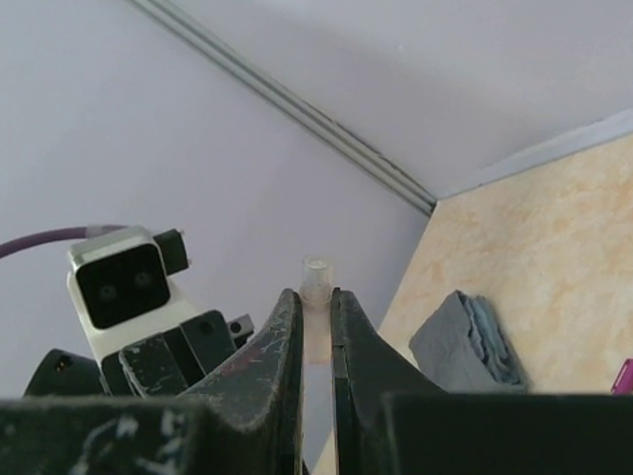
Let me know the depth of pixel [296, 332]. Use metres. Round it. 0.12 metres.
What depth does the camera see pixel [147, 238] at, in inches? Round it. Somewhere near 11 inches.
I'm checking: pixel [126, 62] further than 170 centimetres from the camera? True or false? false
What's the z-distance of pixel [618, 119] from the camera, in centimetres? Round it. It's roughly 63 centimetres from the lens.
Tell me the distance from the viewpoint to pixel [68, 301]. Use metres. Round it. It's roughly 0.78 metres from the lens.
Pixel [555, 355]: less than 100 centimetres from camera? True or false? true
